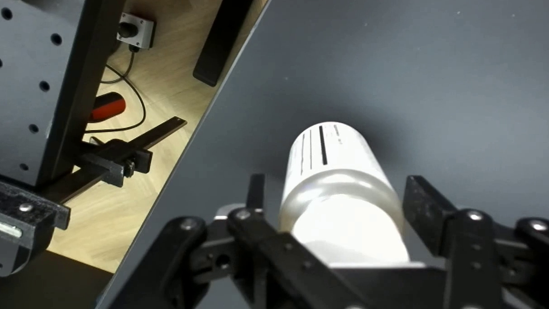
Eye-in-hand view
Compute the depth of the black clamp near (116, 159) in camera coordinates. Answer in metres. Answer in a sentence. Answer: Along the camera's viewing axis, the black clamp near (116, 159) is 0.274 m out.
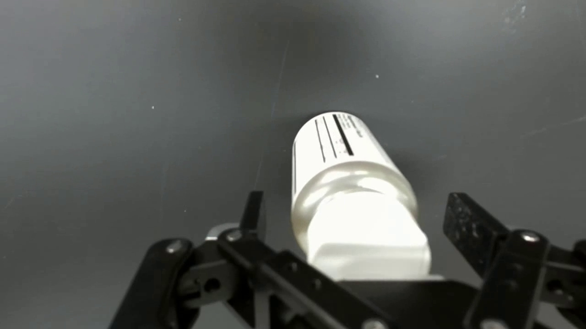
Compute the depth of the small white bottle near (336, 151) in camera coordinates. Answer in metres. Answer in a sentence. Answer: Along the camera's viewing axis, the small white bottle near (336, 151) is 0.139 m out.
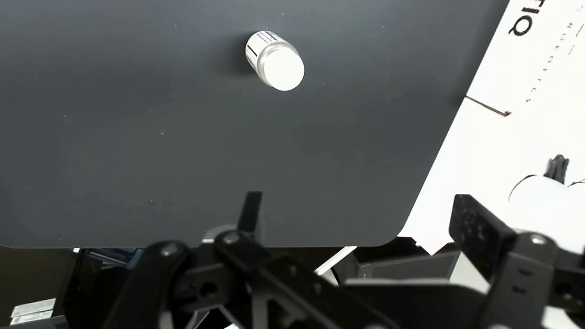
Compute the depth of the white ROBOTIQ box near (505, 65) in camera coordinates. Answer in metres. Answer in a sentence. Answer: Along the camera's viewing axis, the white ROBOTIQ box near (505, 65) is 0.523 m out.
